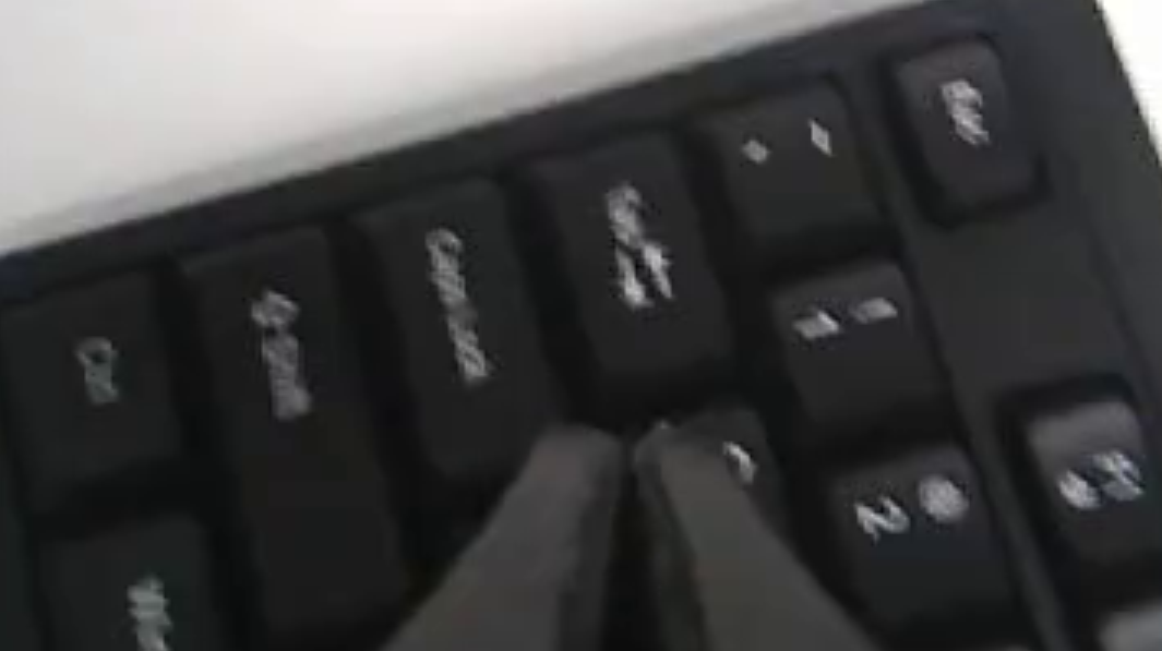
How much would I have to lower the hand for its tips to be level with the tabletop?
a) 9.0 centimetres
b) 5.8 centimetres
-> b
